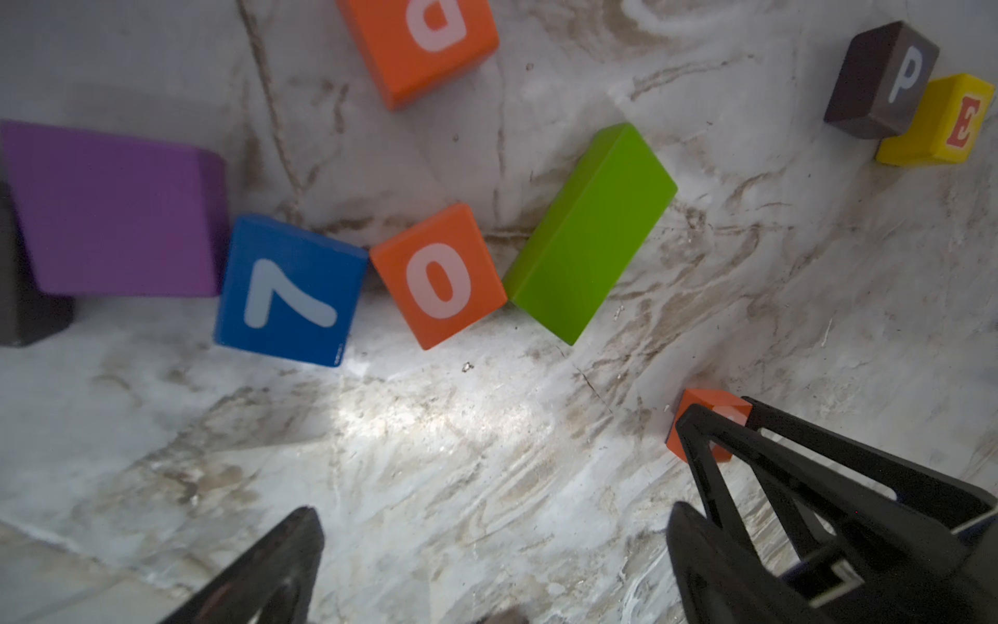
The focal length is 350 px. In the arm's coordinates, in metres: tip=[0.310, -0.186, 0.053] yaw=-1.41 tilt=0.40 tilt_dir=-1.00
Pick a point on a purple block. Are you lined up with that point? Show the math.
Purple block: at (113, 211)
Going straight down, the gripper lands at: (454, 433)
Offset right in the image ≈ -0.072 m
Offset up in the image ≈ 0.076 m
Image right, in the arm's axes = (cos(yaw), sin(yaw)) = (cos(-1.41), sin(-1.41)) = (0.160, -0.987)
Image up, in the arm's axes = (-sin(yaw), cos(yaw)) = (0.987, 0.160)
Move = offset right × image right + offset up × image up = -0.072 × (0.160, -0.987) + 0.076 × (0.987, 0.160) = (0.063, 0.083) m
Target = tip + move = (0.310, -0.186) + (0.063, 0.083) = (0.373, -0.103) m
Distance to move = √(0.063² + 0.083²) = 0.104 m
Lined up (within 0.02 m)? 0.104 ≥ 0.02, so no
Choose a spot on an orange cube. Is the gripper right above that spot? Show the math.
Orange cube: at (426, 43)
Going straight down, the gripper lands at: (454, 433)
Offset right in the image ≈ -0.008 m
Offset up in the image ≈ 0.110 m
Image right, in the arm's axes = (cos(yaw), sin(yaw)) = (cos(-1.41), sin(-1.41)) = (0.160, -0.987)
Image up, in the arm's axes = (-sin(yaw), cos(yaw)) = (0.987, 0.160)
Move = offset right × image right + offset up × image up = -0.008 × (0.160, -0.987) + 0.110 × (0.987, 0.160) = (0.107, 0.025) m
Target = tip + move = (0.310, -0.186) + (0.107, 0.025) = (0.417, -0.161) m
Distance to move = √(0.107² + 0.025²) = 0.110 m
Lined up (within 0.02 m)? 0.110 ≥ 0.02, so no
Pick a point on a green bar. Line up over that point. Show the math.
Green bar: at (588, 233)
Going straight down, the gripper lands at: (454, 433)
Offset right in the image ≈ 0.040 m
Offset up in the image ≈ 0.068 m
Image right, in the arm's axes = (cos(yaw), sin(yaw)) = (cos(-1.41), sin(-1.41)) = (0.160, -0.987)
Image up, in the arm's axes = (-sin(yaw), cos(yaw)) = (0.987, 0.160)
Move = offset right × image right + offset up × image up = 0.040 × (0.160, -0.987) + 0.068 × (0.987, 0.160) = (0.074, -0.029) m
Target = tip + move = (0.310, -0.186) + (0.074, -0.029) = (0.384, -0.215) m
Distance to move = √(0.074² + (-0.029)²) = 0.079 m
Lined up before the move (within 0.02 m)? 0.079 ≥ 0.02, so no
